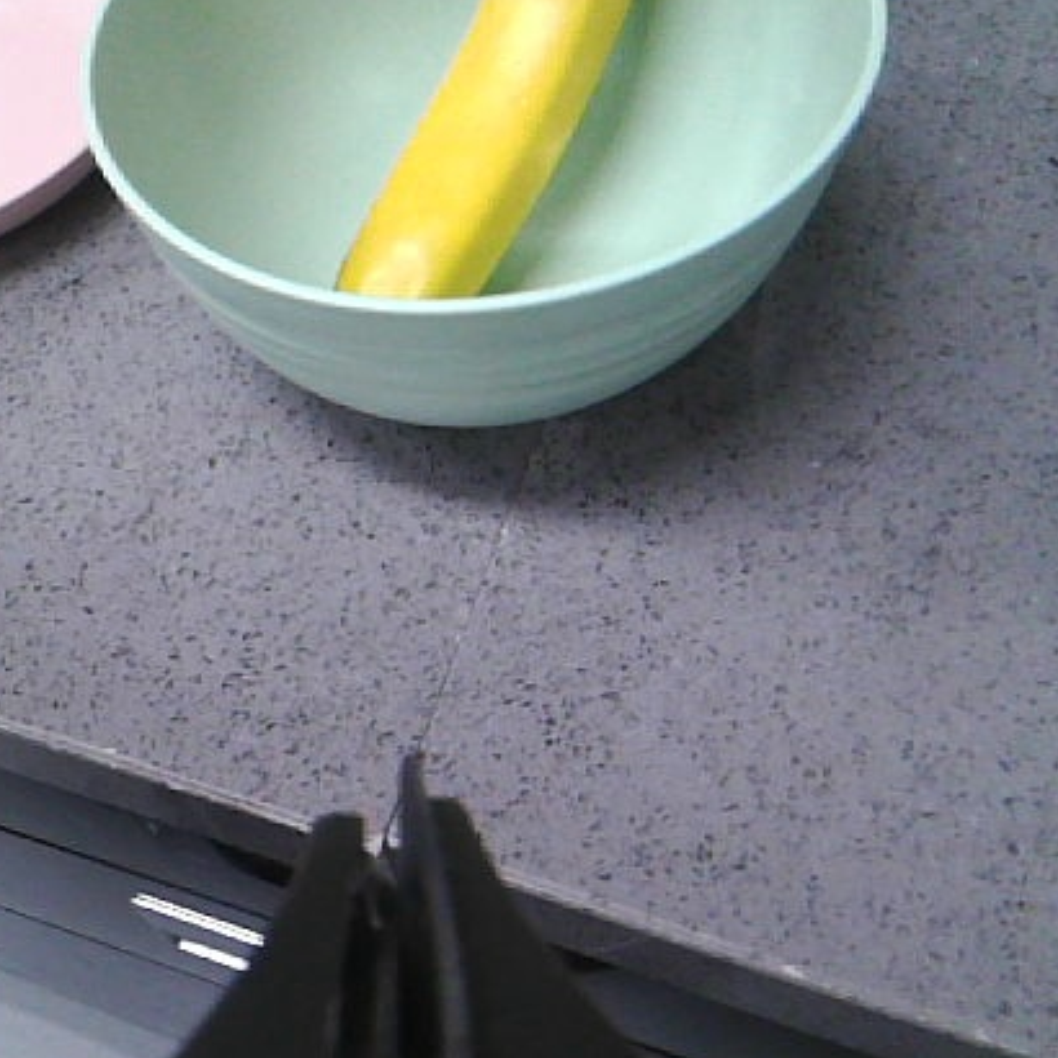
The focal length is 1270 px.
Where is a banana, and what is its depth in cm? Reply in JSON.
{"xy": [494, 122], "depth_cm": 34.3}
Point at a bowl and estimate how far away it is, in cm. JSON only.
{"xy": [584, 308], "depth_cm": 26.5}
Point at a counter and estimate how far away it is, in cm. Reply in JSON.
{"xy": [465, 618], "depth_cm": 33.3}
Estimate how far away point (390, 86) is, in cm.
40.0
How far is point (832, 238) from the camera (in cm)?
38.4
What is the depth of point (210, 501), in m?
0.362
